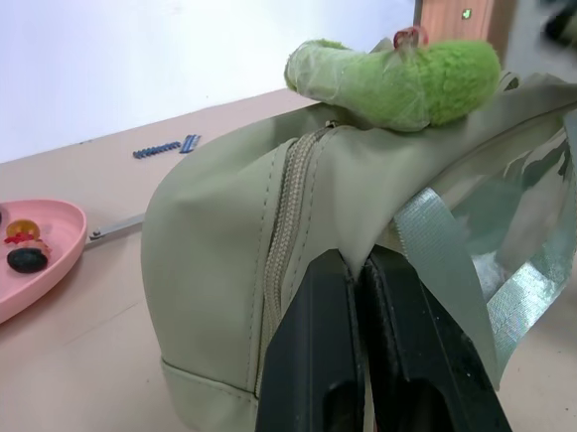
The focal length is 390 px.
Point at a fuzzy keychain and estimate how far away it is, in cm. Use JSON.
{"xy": [407, 86], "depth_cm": 10.5}
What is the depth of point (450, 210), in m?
0.128
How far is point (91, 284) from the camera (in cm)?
30.5
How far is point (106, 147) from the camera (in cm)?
56.5
